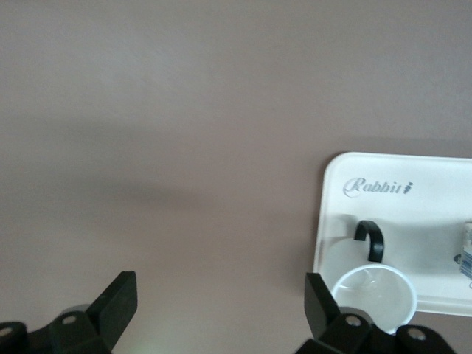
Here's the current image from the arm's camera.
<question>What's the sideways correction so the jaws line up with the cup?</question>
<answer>20.4 centimeters right</answer>
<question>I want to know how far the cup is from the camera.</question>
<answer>41.1 centimeters</answer>
